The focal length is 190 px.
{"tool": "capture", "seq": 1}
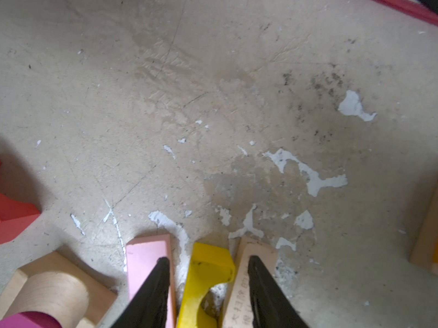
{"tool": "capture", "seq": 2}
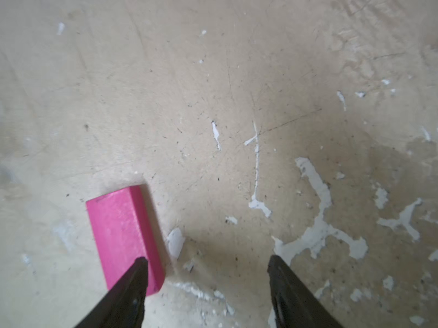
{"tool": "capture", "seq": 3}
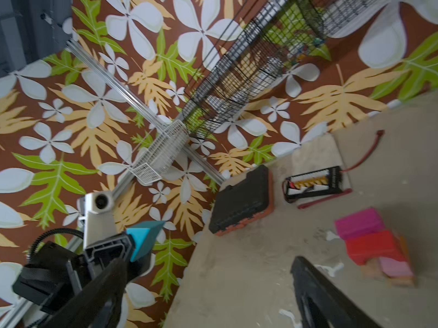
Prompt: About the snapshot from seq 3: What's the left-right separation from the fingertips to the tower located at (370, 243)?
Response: 244 millimeters right

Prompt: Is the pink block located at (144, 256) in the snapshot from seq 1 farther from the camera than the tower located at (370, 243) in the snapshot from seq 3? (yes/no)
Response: no

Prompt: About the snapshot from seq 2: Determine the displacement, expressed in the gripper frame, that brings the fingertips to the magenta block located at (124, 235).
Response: 47 millimeters left, 3 millimeters up and 18 millimeters forward

